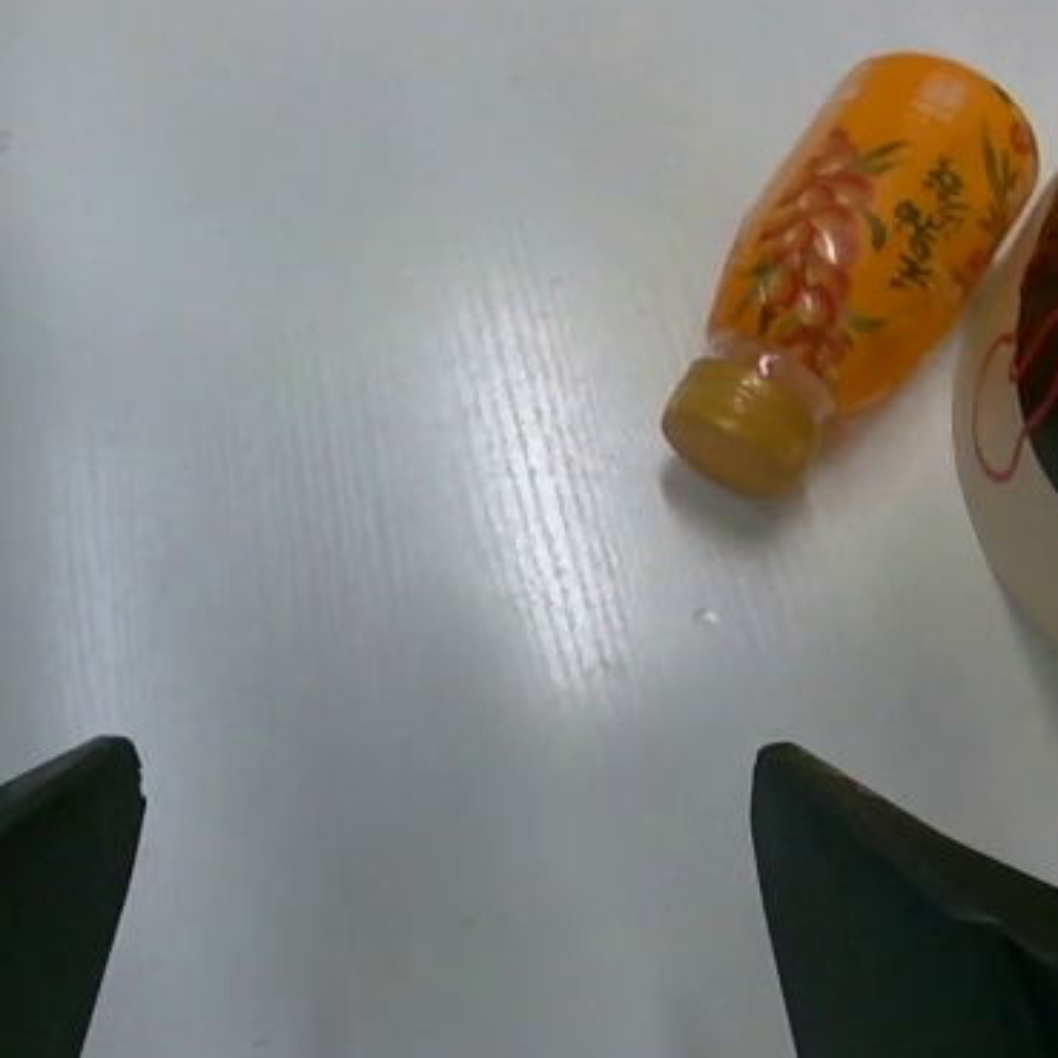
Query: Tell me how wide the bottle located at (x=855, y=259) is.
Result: 2.4 inches
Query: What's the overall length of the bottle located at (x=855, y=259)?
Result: 4.8 inches
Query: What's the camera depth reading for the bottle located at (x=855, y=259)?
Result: 11.0 inches
